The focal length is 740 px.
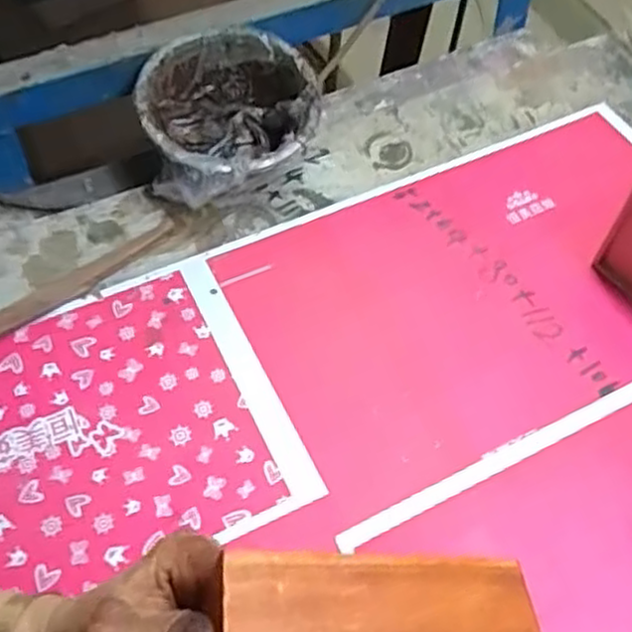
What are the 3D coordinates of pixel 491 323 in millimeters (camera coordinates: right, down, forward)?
(171, 6, 729)

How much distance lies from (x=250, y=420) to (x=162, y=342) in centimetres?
11.8

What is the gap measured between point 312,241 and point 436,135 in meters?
0.215

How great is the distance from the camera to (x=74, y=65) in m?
0.768

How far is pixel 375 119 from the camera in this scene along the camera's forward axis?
2.861ft

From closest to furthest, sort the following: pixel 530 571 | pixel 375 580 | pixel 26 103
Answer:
pixel 375 580 → pixel 530 571 → pixel 26 103

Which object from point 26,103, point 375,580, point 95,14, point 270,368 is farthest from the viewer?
point 95,14

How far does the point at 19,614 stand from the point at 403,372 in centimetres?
43.3

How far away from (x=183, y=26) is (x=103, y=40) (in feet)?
0.294

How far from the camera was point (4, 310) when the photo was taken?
0.698 metres

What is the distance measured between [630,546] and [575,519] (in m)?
0.047

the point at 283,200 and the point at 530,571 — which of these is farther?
the point at 283,200

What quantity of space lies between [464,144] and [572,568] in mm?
475

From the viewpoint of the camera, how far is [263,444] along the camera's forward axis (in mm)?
645

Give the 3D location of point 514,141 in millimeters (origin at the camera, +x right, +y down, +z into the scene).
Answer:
(231, -205, 866)

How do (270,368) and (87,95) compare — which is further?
(87,95)

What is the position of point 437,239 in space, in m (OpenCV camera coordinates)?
(0.127, -0.081, 0.780)

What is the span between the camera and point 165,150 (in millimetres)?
738

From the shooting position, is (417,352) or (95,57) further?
(95,57)

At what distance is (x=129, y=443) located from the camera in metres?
0.642

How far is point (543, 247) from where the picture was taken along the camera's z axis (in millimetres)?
775

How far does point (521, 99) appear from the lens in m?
0.896

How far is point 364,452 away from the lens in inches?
25.58
